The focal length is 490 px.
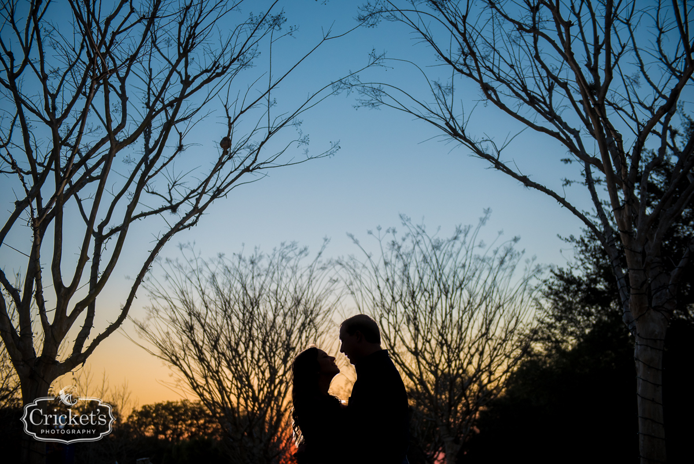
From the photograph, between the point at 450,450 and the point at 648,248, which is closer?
the point at 648,248

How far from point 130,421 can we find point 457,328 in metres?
19.1

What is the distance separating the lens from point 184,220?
3715mm

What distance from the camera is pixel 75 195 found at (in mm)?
3738

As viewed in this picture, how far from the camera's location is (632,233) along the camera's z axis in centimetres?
379

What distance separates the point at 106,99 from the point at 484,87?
10.6ft

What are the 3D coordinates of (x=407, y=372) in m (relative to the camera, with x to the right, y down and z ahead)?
(0.97, 2.24, 7.79)

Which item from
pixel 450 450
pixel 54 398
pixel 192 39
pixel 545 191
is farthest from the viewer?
pixel 450 450

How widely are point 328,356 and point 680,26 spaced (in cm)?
348

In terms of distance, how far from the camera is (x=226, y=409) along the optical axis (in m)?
8.63

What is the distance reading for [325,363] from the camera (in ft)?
7.75

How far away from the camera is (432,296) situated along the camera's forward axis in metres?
7.98

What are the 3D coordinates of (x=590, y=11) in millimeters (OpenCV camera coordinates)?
(2004, -1812, 4008)

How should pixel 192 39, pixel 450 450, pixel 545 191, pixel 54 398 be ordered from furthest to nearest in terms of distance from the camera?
pixel 450 450 → pixel 545 191 → pixel 192 39 → pixel 54 398

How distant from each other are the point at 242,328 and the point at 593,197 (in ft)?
21.4

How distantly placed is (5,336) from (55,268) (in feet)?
1.66

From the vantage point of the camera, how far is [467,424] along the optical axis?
7785mm

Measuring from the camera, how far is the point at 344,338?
2396mm

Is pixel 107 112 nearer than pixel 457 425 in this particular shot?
Yes

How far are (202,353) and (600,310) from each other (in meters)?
11.5

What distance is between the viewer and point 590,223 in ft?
14.9

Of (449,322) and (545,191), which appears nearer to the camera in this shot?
(545,191)

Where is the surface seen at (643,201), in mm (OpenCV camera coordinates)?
(2330, -236, 3832)
